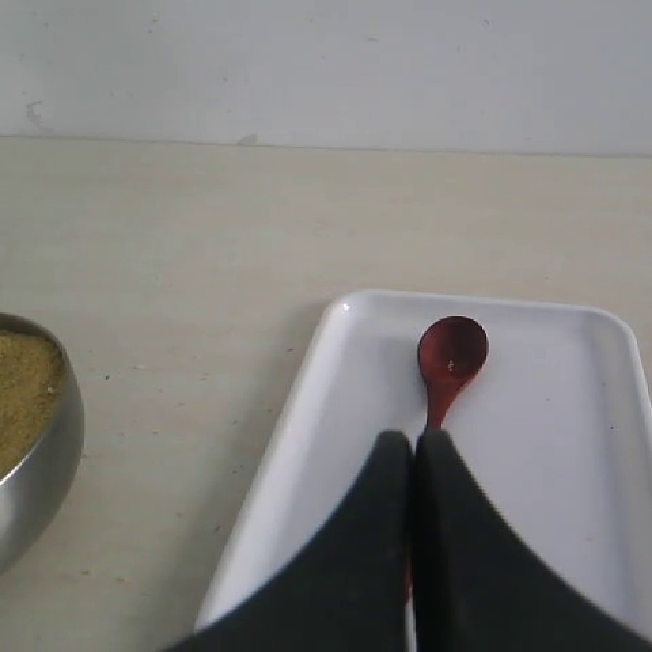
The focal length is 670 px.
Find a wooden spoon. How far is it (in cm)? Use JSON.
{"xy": [451, 356], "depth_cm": 38.9}
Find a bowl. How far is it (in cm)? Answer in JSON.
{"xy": [44, 469], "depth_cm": 26.1}
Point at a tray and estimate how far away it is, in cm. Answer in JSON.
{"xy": [587, 450], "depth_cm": 34.9}
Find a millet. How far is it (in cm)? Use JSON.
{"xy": [16, 394], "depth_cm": 29.7}
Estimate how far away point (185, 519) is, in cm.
31.5
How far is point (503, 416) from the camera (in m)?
0.368
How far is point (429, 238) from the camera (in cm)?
52.1
